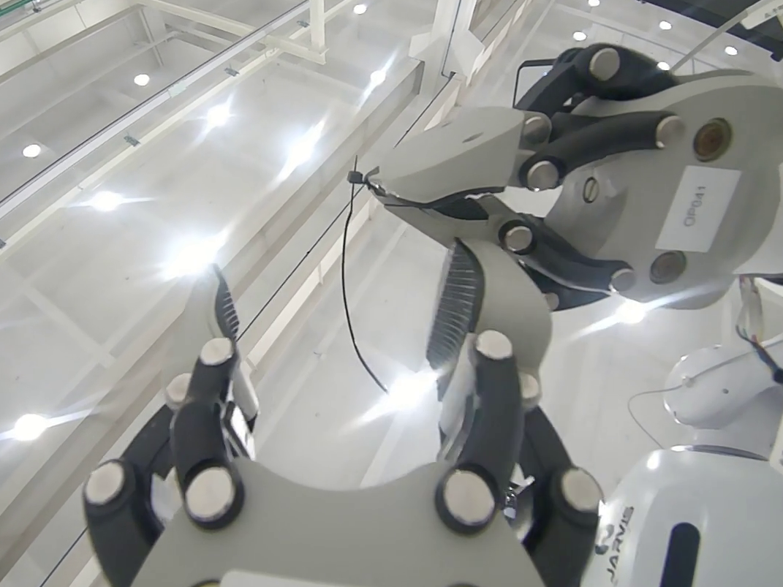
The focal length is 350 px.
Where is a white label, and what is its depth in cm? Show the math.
Location: (703, 193)
Endpoints: (682, 250), (713, 168)
Span in pixels = √((713 − 682)² + (250 − 168)²) = 88 px
Actual span ≈ 2.6 cm
Depth = focal length × actual span / span in pixels = 350 × 2.6 / 88 = 10.3 cm
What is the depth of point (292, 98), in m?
4.289
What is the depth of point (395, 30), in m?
4.750
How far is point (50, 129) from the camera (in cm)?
381.3
